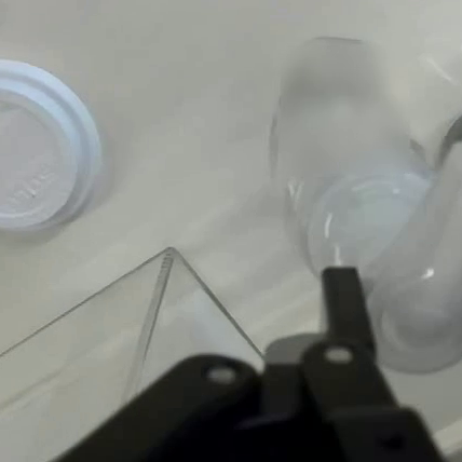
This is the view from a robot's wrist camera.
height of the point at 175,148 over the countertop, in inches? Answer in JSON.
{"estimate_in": 0.0}

